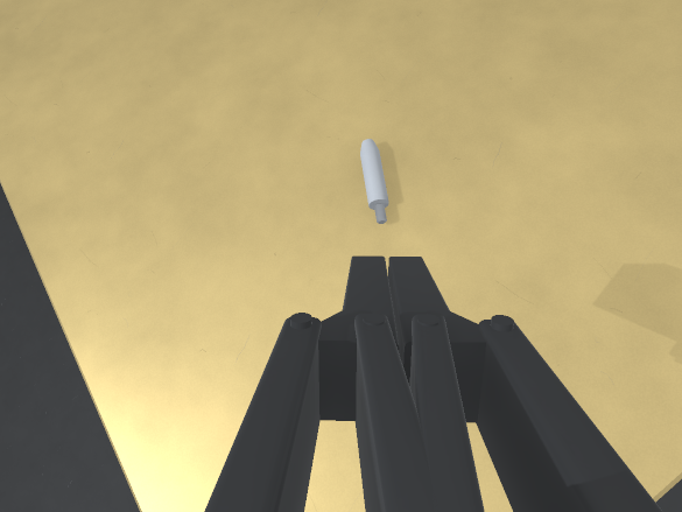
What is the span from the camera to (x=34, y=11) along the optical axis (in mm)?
412

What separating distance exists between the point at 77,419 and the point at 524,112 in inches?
52.60

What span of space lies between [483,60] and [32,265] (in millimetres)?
1563

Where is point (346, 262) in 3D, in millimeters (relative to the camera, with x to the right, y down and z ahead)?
(3, 4, 262)

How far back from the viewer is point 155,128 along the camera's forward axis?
0.329 metres

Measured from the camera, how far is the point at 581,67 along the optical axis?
0.281 metres

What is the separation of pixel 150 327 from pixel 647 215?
0.861 feet

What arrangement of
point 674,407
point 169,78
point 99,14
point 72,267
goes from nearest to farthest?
point 674,407
point 72,267
point 169,78
point 99,14

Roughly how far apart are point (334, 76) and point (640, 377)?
23.9 cm

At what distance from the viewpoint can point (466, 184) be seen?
0.266 metres

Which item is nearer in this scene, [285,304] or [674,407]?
[674,407]

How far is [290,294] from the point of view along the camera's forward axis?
0.856ft

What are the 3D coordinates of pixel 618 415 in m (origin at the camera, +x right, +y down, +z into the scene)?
(0.117, 0.067, 0.208)

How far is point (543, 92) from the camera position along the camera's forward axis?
10.99 inches

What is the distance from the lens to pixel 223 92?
1.083 feet

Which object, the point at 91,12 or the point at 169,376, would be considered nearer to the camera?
the point at 169,376

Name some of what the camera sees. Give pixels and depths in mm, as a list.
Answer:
- plug (374, 180): 265 mm

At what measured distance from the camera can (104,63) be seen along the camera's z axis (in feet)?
1.204
